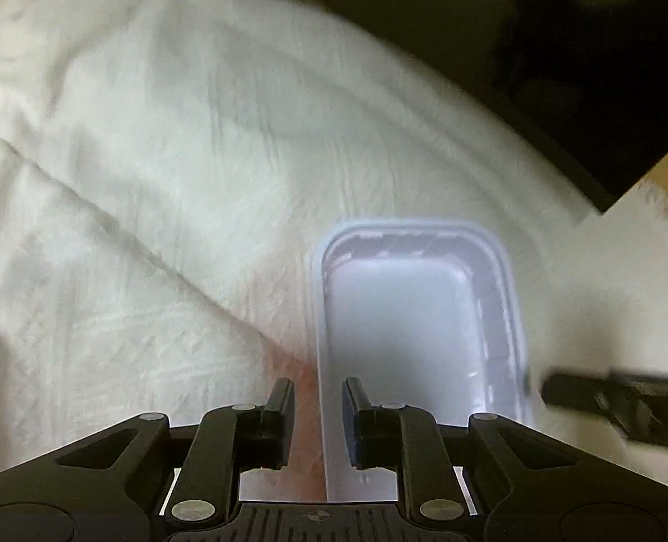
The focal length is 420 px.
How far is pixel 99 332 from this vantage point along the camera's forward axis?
0.711 ft

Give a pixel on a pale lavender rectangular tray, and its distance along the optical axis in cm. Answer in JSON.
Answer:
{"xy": [419, 332], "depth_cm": 26.9}

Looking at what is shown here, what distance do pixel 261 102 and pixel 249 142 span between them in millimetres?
35

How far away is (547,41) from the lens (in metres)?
0.253

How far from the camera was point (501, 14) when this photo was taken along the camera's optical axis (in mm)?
256

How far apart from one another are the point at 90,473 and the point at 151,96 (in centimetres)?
26.9

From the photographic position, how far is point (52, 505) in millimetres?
50

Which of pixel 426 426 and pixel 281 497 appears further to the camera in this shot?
pixel 281 497

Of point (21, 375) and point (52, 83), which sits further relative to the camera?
point (52, 83)

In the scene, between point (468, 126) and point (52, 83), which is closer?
point (52, 83)

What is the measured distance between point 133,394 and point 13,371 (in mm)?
79

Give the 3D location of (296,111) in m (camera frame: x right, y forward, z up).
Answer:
(-0.026, 0.286, 0.113)

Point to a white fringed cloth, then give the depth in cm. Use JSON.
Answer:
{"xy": [90, 197], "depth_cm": 23.9}

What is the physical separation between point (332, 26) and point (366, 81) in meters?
0.062

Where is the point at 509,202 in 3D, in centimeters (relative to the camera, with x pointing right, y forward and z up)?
(14.7, 33.3, 5.8)

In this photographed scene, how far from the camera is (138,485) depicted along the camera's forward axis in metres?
0.066

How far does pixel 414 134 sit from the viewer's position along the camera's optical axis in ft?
1.019

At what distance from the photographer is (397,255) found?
27.5cm

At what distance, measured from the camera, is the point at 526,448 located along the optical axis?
7.8 cm
